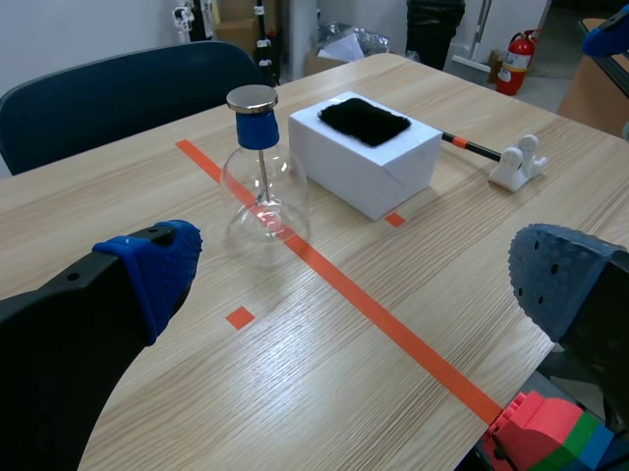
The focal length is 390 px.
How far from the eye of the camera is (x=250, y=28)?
212.7 centimetres

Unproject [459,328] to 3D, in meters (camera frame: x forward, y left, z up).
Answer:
(0.357, -0.131, -0.080)

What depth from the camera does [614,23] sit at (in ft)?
0.863

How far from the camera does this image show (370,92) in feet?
2.351

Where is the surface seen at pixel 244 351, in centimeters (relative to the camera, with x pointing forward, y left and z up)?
(33.7, 6.4, -9.6)

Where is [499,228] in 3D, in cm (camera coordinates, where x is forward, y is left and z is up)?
(45.5, -21.5, 1.7)

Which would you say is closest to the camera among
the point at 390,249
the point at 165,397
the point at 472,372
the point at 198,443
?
the point at 198,443

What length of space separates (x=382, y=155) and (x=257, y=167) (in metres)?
0.138

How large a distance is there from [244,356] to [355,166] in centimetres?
23.6

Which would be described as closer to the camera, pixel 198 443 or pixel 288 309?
pixel 198 443

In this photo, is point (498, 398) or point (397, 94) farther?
point (397, 94)

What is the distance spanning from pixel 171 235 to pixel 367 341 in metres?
0.273

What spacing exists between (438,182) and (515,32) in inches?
95.56

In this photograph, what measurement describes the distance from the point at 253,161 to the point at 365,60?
582mm

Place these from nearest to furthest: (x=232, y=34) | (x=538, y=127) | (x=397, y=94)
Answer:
(x=538, y=127) < (x=397, y=94) < (x=232, y=34)

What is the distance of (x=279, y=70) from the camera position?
2566mm

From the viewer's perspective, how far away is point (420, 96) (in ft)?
2.327

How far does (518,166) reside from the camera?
0.478 meters

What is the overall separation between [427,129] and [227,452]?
0.393m

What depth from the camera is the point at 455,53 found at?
2505 mm

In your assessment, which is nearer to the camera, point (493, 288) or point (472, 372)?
point (472, 372)

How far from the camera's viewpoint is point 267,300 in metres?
0.376

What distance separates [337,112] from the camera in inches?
18.61
